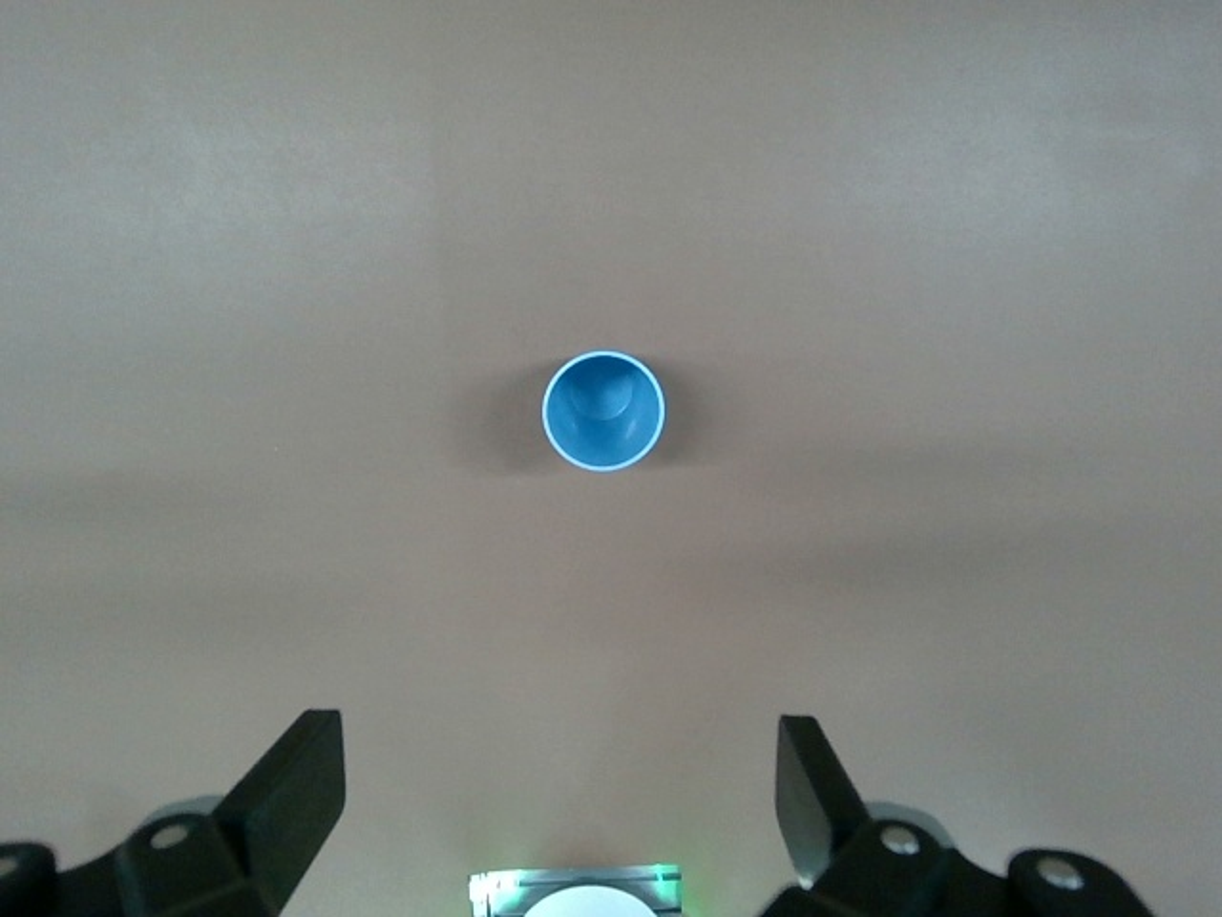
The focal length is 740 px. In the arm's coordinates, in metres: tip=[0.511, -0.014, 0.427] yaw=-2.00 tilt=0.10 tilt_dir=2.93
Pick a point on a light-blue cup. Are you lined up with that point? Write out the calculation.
Light-blue cup: at (604, 405)
Going straight down, the gripper lands at: (584, 431)
Gap right in the image: about 0.015 m
Gap up in the image: about 0.013 m
Image right, in the arm's axes = (cos(yaw), sin(yaw)) = (cos(-2.00), sin(-2.00)) = (-0.416, -0.909)
Image up, in the arm's axes = (-sin(yaw), cos(yaw)) = (0.909, -0.416)
Move = gap right * image right + gap up * image up = 0.015 * (-0.416, -0.909) + 0.013 * (0.909, -0.416) = (0.006, -0.019) m
Goal = tip + move = (0.511, -0.014) + (0.006, -0.019) = (0.517, -0.033) m
Distance to move = sqrt(0.006^2 + (-0.019)^2) = 0.01992 m
Lined up (within 0.02 m)? 0.01992 < 0.02, so yes
